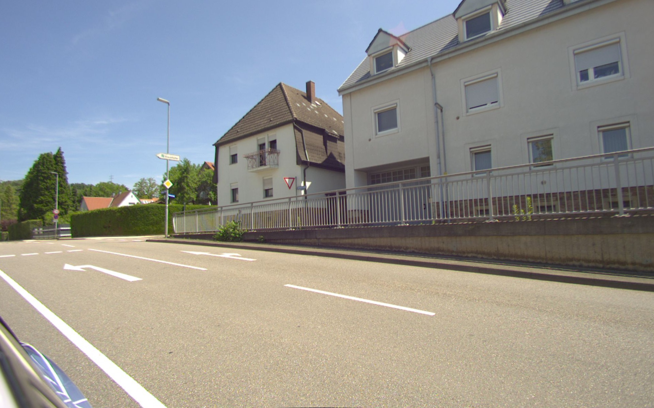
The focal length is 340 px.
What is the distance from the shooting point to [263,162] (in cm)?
2213

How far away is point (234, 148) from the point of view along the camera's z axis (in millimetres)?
25469

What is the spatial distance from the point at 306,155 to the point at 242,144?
20.1ft

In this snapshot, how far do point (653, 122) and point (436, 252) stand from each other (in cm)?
882

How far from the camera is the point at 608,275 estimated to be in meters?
6.36

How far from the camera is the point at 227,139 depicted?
2563 cm

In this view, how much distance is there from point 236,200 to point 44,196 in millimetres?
46925

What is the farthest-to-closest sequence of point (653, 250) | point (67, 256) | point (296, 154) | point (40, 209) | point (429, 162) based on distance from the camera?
point (40, 209)
point (296, 154)
point (429, 162)
point (67, 256)
point (653, 250)

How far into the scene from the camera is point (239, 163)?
2486 centimetres

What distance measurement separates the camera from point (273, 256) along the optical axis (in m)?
11.1

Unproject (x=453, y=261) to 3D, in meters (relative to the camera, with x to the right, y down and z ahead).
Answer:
(3.17, 1.39, 8.21)

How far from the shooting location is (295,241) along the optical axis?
13137 mm

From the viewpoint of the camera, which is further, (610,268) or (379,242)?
(379,242)

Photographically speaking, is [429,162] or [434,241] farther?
[429,162]

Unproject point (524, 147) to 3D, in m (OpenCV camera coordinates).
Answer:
(8.01, -2.15, 13.47)

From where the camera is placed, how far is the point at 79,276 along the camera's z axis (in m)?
7.97

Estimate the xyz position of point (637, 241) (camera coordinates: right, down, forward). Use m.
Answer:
(6.21, 0.74, 6.69)

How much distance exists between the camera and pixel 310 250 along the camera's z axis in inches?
454

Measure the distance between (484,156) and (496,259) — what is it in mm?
7771

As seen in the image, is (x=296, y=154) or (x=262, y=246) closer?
(x=262, y=246)

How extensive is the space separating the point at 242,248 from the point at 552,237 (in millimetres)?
10297

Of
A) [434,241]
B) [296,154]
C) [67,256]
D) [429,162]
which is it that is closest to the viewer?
[434,241]

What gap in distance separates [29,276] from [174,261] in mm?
3406
